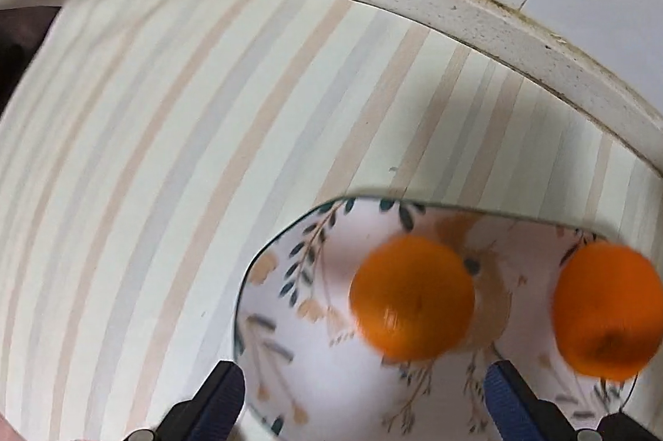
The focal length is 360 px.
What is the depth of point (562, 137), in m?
0.23
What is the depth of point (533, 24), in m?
0.19
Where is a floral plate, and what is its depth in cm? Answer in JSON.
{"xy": [345, 406], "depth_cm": 20.8}
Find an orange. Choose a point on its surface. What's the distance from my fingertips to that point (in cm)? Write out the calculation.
Where the fingertips would meet: pixel (361, 359), depth ~ 13.1 cm
Orange: pixel (410, 289), depth ~ 16.3 cm
Ahead = object depth - fingertip depth = 16.3 - 13.1 = 3.2 cm
Right of the fingertips ~ 2.2 cm
Down from the fingertips ~ -2.4 cm
Total distance = sqrt(ahead**2 + right**2 + down**2) = sqrt(3.2**2 + 2.2**2 + (-2.4)**2) = 4.6 cm
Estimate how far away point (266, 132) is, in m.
0.22
